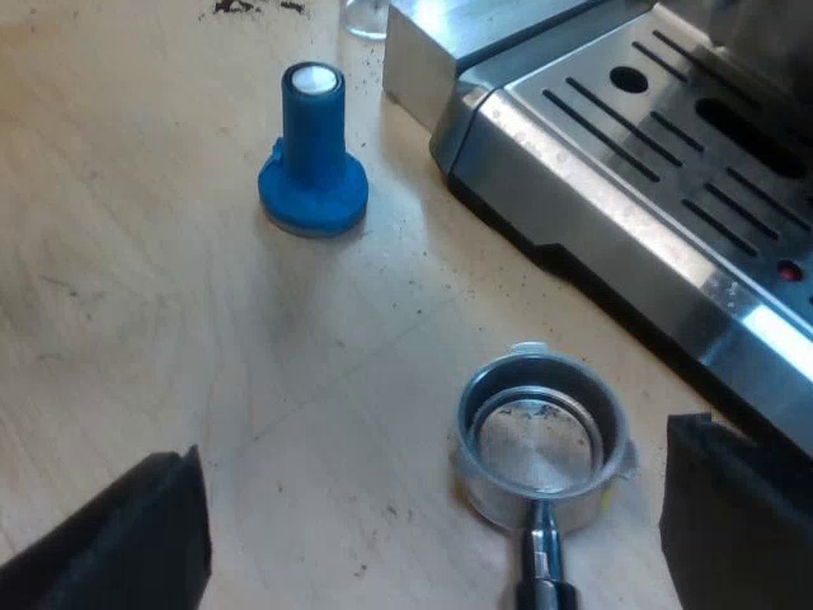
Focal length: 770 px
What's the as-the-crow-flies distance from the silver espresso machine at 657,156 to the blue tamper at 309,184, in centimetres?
around 15.1 centimetres
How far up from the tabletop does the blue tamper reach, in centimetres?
around 7.1 centimetres
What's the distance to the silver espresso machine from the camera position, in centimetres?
around 33.1 centimetres
